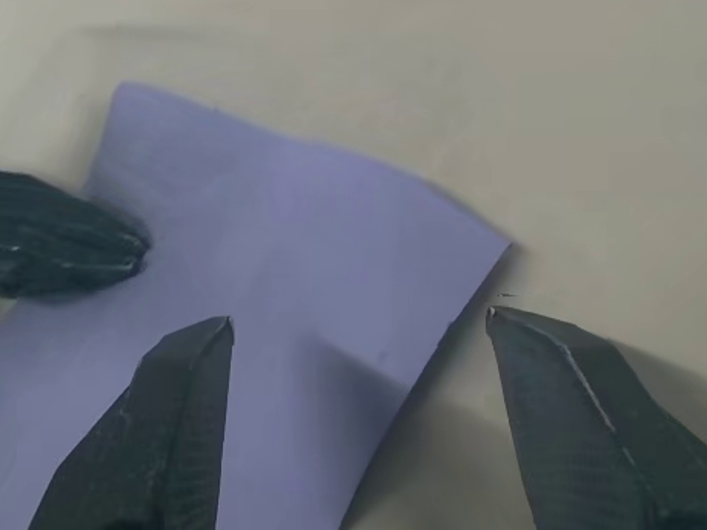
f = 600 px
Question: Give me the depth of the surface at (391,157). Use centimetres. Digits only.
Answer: 13.4

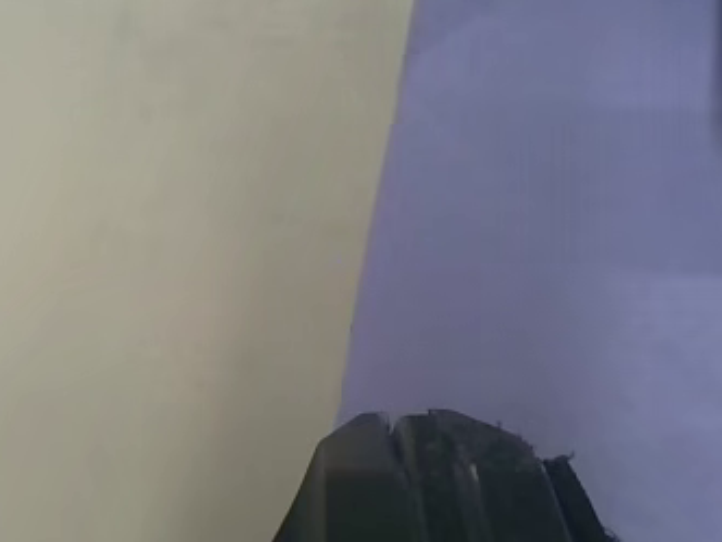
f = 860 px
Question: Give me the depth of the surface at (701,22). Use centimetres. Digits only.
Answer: 11.4

